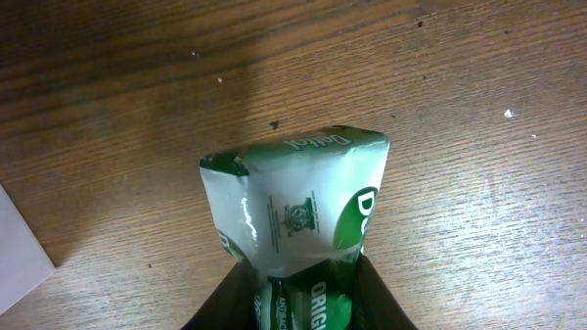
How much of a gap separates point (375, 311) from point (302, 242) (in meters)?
0.020

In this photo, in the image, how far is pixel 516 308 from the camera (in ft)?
0.647

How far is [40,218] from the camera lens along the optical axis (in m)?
0.190

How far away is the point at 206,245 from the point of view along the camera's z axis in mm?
191

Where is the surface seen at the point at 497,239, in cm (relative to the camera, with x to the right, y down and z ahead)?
(11.8, 4.3, 18.5)

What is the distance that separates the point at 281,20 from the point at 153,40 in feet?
0.219

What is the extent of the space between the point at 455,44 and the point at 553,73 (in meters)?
0.052

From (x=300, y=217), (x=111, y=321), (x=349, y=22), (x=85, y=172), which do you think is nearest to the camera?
(x=300, y=217)

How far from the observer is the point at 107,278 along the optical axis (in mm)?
200

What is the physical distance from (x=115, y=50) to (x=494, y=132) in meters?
0.204

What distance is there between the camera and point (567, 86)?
0.161m

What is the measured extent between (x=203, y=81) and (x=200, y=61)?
0.41 inches

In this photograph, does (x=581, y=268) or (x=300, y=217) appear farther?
(x=581, y=268)

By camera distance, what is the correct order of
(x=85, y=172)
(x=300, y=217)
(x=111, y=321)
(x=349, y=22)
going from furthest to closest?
(x=111, y=321) > (x=85, y=172) > (x=349, y=22) > (x=300, y=217)

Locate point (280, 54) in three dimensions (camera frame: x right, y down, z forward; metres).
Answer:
(-0.007, -0.056, 0.160)

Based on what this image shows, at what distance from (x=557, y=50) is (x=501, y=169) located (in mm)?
63

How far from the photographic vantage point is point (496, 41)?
15.6cm

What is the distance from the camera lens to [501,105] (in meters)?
0.164

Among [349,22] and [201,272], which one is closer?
[349,22]

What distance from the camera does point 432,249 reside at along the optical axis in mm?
188

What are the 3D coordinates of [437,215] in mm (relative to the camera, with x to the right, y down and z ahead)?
(82, 29, 182)

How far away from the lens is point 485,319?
0.656 ft

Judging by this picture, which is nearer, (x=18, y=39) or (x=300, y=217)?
(x=300, y=217)
